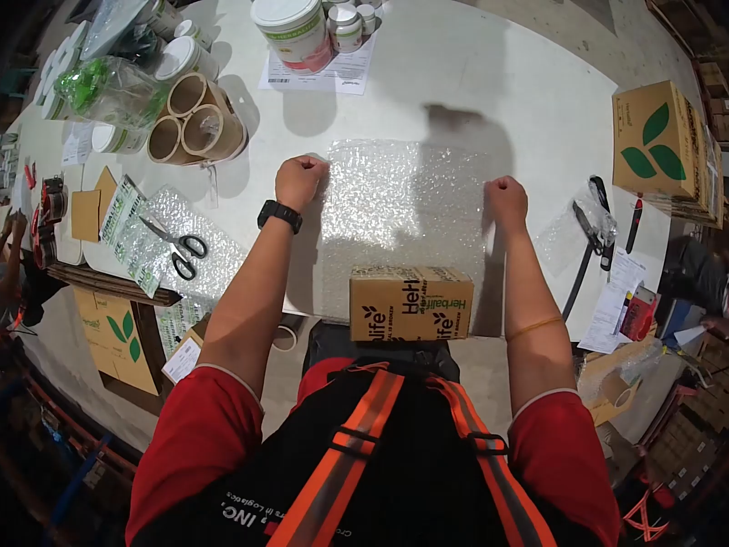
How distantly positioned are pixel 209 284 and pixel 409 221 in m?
0.426

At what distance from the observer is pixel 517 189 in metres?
0.422

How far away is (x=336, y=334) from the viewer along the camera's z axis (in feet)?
1.917

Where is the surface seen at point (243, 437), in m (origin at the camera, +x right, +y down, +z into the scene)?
(-0.115, 0.151, 0.209)

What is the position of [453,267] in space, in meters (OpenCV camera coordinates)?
(0.169, -0.012, 0.516)

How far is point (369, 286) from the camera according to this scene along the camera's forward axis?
0.415 m

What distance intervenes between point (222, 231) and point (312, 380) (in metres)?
0.334

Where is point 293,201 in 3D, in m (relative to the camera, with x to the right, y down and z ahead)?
(-0.104, -0.105, 0.390)

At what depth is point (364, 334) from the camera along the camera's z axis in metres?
0.433

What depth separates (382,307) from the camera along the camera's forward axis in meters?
0.422

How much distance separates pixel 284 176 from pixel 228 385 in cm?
30.9

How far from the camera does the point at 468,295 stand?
16.69 inches

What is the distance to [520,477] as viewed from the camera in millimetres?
197

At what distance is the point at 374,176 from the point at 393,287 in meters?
0.202

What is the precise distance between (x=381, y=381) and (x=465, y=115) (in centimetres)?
49.1

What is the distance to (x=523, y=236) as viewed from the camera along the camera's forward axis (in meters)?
0.383

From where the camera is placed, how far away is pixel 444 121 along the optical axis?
0.455 m

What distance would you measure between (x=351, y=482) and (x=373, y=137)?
0.499 meters
